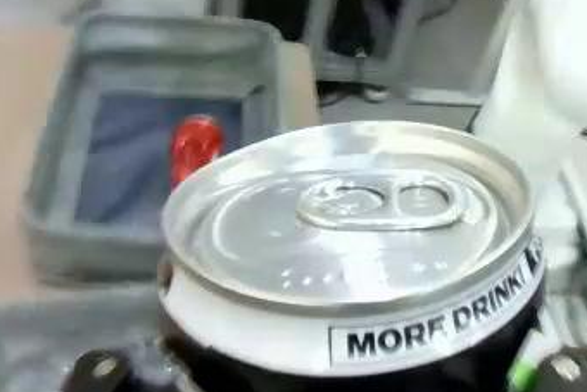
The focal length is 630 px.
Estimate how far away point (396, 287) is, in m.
0.090
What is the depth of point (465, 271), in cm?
9.3
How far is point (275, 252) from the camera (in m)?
0.100
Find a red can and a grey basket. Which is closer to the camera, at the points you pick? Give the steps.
Red can: pixel (199, 135), depth ≈ 57.9 cm
Grey basket: pixel (156, 56), depth ≈ 66.8 cm
Compare the depths: 57.9 < 66.8
Closer to the camera: red can
